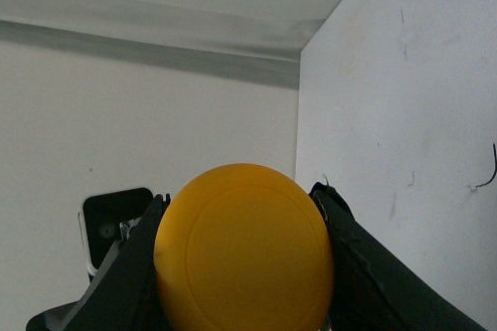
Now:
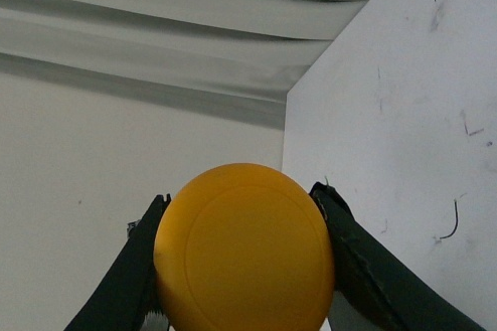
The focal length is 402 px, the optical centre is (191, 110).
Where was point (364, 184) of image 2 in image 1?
[388, 137]
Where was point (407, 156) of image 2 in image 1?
[437, 102]
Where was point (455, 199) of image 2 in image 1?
[494, 143]
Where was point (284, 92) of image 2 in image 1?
[297, 49]
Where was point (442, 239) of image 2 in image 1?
[478, 188]
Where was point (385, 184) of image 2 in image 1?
[412, 135]
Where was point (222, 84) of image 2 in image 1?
[233, 43]
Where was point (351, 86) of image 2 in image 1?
[371, 34]
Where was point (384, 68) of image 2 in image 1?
[409, 11]
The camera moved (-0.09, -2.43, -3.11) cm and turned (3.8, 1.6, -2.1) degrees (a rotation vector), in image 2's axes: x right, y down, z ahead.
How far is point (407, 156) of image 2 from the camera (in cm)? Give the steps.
In image 1: (437, 102)
Lens distortion: small
Corrected for the turn = (437, 102) rotated by (-3.8, -1.6, 2.1) degrees = (422, 137)
Disparity in y = 137 - 156 = -19 px
Pixels from centre = 137 - 110 = 27 px
Depth = (focal length * move down - pixels from centre * move ahead) / disparity = (402 * (-2.43) - 27 * (-3.11)) / (-19) = (-976.86 - (-83.97)) / (-19) = -892.89 / (-19) = 47.0 cm
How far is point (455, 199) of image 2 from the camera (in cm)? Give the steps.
In image 1: (494, 143)
Lens distortion: small
Corrected for the turn = (494, 143) rotated by (-3.8, -1.6, 2.1) degrees = (477, 180)
Disparity in x = 477 - 455 = 22 px
Pixels from centre = 477 - 191 = 286 px
Depth = (focal length * move right - pixels from centre * move ahead) / disparity = (402 * (-0.09) - 286 * (-3.11)) / 22 = (-36.18 - (-889.46)) / 22 = 853.28 / 22 = 38.8 cm
